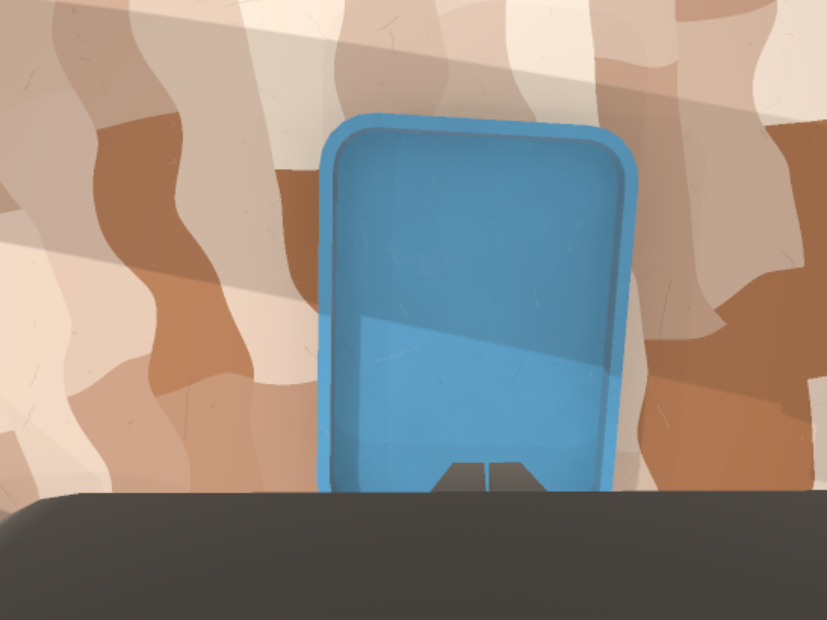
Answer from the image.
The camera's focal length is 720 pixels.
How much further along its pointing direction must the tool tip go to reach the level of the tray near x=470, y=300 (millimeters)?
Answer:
116 millimeters ahead.
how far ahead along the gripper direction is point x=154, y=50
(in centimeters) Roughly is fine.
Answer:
Something like 12 centimeters.
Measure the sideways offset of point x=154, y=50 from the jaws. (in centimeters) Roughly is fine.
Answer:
My estimate is 11 centimeters left.
